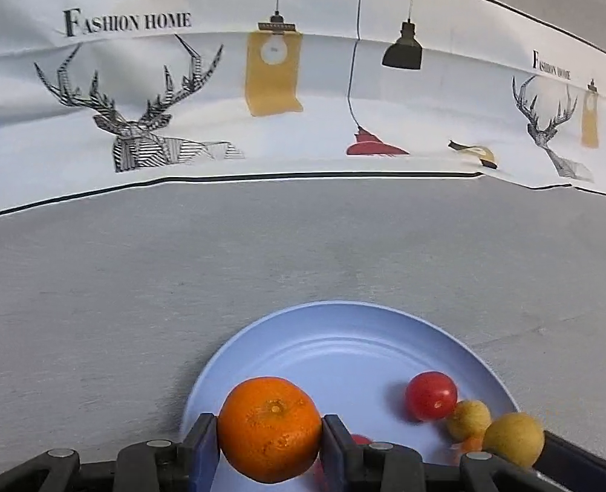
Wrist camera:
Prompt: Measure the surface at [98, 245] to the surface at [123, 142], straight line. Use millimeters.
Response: The Euclidean distance from the surface at [98, 245] to the surface at [123, 142] measures 144 millimeters.

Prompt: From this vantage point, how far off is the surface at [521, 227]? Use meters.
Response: From the lens, the surface at [521, 227] is about 0.440 meters away.

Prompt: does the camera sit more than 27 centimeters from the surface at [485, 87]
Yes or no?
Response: yes

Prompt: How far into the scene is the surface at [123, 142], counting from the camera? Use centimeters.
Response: In camera coordinates, the surface at [123, 142] has a depth of 39.2 centimeters.

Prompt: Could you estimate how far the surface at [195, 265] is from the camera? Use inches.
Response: The surface at [195, 265] is at a depth of 11.8 inches.

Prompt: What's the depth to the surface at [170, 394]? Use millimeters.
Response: The surface at [170, 394] lies at roughly 225 millimeters from the camera.

